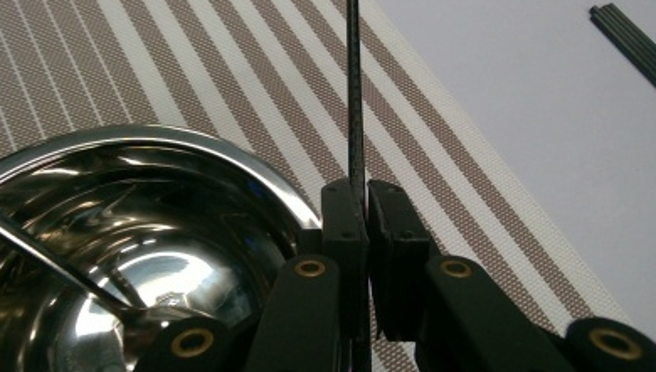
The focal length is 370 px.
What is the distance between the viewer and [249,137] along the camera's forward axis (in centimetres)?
18.8

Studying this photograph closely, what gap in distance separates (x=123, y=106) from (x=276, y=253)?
4.78 inches

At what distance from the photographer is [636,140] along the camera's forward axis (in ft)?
0.72

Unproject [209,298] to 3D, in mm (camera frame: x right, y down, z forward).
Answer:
(-48, 46, 148)

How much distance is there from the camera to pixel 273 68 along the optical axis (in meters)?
0.21

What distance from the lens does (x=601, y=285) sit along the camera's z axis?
18.2cm

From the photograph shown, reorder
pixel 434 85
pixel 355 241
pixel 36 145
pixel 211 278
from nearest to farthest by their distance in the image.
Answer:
pixel 355 241
pixel 36 145
pixel 211 278
pixel 434 85

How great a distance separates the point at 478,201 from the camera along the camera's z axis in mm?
190

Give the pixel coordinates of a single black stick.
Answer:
(355, 90)

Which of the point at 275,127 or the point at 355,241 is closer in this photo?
the point at 355,241

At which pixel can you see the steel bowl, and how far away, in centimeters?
(130,241), 14.9 centimeters

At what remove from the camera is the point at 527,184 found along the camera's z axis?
0.20 metres

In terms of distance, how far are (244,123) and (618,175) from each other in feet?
0.70

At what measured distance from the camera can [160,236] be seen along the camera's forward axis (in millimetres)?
151

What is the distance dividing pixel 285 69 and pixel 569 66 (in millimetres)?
184

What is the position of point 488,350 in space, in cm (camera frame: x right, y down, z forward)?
(2.3, 2.3, 5.1)

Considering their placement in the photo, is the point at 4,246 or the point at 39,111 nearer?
the point at 4,246

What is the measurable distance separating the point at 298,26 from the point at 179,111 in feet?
0.29

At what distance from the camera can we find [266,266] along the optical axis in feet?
0.45
